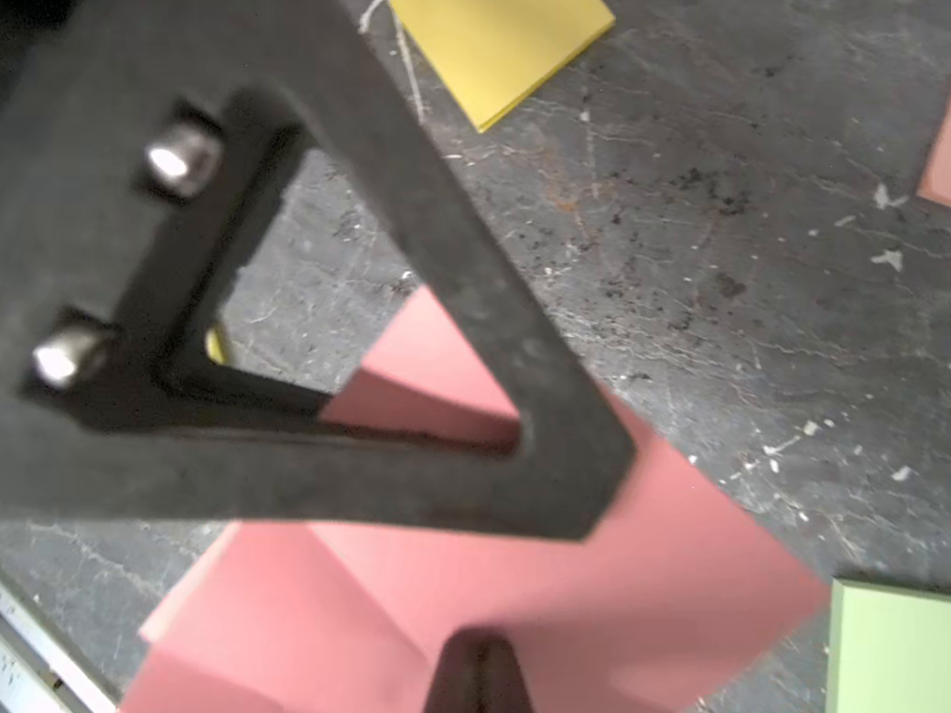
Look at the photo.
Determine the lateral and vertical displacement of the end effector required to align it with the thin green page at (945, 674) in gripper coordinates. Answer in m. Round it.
It's 0.17m to the right and 0.13m down.
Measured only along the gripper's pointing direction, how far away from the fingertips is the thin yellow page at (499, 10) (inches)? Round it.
10in from the fingertips.
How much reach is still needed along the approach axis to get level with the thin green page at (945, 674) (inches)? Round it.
I'd say 4in.
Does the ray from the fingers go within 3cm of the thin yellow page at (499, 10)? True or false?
False.
